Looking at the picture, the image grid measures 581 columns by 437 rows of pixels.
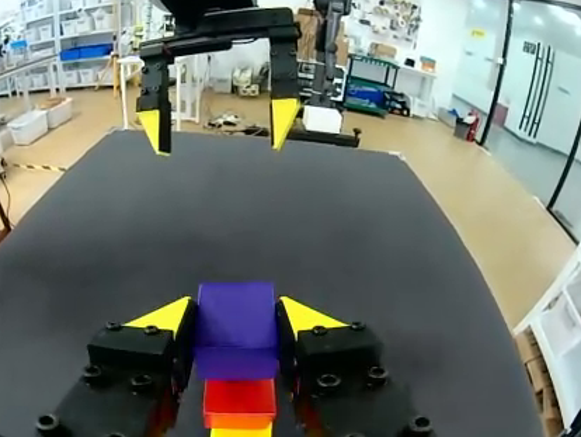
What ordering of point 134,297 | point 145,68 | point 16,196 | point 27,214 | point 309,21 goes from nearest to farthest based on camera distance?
point 145,68, point 134,297, point 27,214, point 16,196, point 309,21

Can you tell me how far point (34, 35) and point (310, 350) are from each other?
5394 mm

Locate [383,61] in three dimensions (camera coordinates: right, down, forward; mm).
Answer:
(1350, -2091, 3517)

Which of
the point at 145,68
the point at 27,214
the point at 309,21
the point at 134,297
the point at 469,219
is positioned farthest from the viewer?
the point at 309,21

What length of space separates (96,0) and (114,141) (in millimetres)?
4107

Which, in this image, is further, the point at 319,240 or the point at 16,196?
the point at 16,196

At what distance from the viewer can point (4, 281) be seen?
0.22 m

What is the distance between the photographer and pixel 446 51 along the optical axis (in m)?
3.78

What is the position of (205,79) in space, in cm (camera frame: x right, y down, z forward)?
(-103.1, -174.5, 332.5)

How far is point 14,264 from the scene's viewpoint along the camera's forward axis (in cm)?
24.1

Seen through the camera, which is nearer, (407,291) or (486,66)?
(407,291)

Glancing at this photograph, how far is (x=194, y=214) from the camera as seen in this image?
1.271 ft

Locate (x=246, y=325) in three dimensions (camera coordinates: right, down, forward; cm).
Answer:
(-1.4, 3.7, 9.8)

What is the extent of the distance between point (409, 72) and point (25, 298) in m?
4.92

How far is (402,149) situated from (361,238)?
2781 mm

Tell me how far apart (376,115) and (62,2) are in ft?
16.05

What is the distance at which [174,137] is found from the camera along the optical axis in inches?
22.54

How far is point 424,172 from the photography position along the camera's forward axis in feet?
8.20

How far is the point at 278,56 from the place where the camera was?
0.654ft

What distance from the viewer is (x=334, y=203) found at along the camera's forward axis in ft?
1.52

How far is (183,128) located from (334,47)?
1.55 metres

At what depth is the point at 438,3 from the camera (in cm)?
330.3
